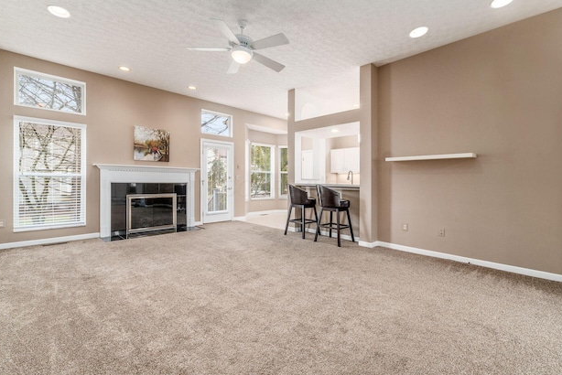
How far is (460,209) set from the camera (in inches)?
141

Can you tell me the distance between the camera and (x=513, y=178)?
318 centimetres

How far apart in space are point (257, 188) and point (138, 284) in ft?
19.9

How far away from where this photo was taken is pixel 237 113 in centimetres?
717

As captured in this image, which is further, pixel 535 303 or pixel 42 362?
pixel 535 303

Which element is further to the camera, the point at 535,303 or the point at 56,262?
the point at 56,262

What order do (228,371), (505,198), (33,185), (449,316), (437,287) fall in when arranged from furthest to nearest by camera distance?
(33,185), (505,198), (437,287), (449,316), (228,371)

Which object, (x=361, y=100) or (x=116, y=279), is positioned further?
(x=361, y=100)

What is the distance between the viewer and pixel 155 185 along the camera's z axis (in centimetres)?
546

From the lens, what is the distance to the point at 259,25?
10.8ft

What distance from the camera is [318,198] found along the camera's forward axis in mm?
5275

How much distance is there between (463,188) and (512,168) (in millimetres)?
551

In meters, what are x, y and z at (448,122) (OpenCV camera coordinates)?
(2.35, -0.92, 3.68)

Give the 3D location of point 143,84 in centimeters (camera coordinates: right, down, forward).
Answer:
(-287, -215, 544)

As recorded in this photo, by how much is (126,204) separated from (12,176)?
1.64m

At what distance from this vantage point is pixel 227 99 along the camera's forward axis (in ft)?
20.8

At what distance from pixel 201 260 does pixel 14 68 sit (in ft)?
14.0

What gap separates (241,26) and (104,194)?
3870 mm

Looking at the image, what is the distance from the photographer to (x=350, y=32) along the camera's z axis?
3428 mm

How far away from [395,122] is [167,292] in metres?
3.98

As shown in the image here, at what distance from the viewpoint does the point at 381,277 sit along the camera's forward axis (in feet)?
9.70

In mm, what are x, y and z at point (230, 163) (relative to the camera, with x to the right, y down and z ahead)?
(-1368, -654, 7022)

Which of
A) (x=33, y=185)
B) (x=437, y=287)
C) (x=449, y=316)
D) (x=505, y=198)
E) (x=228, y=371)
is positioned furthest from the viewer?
(x=33, y=185)
